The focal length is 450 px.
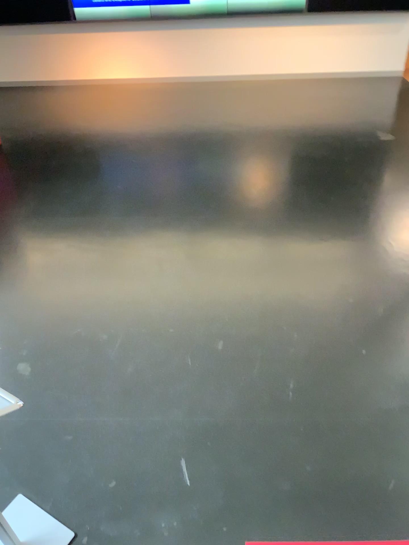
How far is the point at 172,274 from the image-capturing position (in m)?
3.18

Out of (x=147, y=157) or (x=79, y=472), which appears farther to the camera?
(x=147, y=157)

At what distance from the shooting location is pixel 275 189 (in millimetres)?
4102

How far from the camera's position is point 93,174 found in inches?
177

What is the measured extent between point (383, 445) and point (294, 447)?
420 mm

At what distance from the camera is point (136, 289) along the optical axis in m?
3.06

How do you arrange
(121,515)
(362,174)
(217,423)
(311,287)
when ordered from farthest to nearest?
(362,174) → (311,287) → (217,423) → (121,515)

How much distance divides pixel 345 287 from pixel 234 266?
2.52 feet

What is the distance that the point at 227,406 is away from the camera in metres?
2.31

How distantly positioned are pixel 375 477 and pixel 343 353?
28.1 inches

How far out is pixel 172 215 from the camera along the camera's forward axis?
381cm

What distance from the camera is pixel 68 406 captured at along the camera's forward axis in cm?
233

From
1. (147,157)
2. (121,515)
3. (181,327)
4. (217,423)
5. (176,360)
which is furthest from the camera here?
(147,157)

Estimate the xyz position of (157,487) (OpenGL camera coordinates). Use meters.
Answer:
(-0.20, -0.97, -1.99)

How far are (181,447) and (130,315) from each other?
0.97m

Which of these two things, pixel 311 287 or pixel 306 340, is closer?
pixel 306 340

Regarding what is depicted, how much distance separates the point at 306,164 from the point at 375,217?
110cm

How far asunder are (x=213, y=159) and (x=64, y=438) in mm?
3229

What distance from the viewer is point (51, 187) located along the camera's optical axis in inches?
170

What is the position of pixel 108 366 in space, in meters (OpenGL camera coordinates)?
(-0.53, -0.56, -2.54)

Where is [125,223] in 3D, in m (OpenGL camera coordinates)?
(-0.64, 0.36, -3.73)

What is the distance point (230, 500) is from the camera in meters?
1.94
